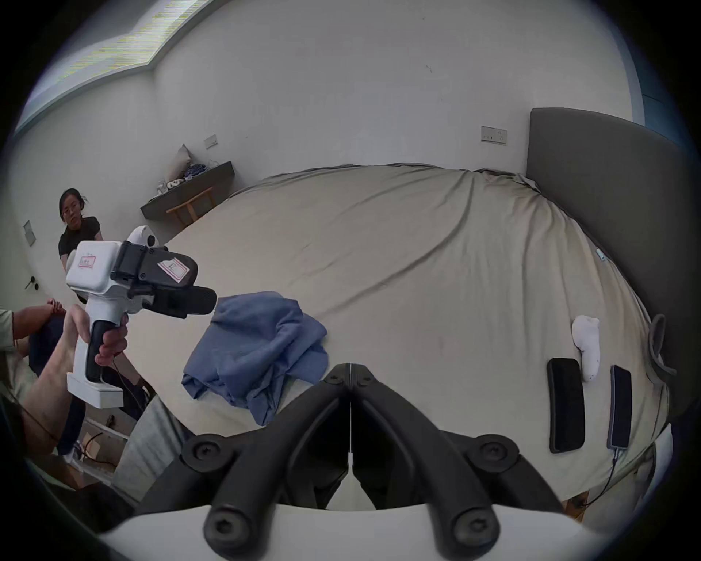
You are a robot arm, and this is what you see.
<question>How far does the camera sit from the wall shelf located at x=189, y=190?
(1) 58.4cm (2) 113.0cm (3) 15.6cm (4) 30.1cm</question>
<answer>(2)</answer>
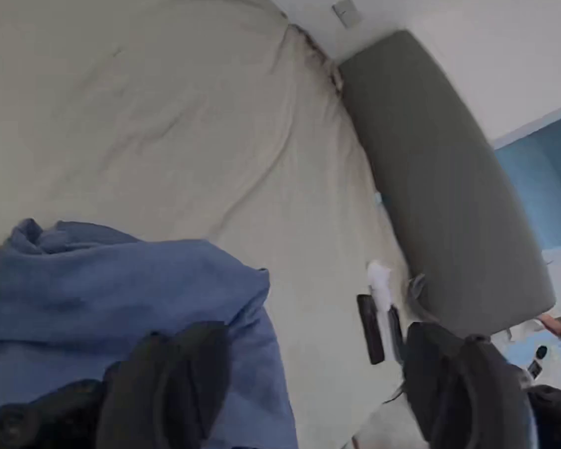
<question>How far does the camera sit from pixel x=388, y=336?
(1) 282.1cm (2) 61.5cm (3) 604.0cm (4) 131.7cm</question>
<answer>(2)</answer>
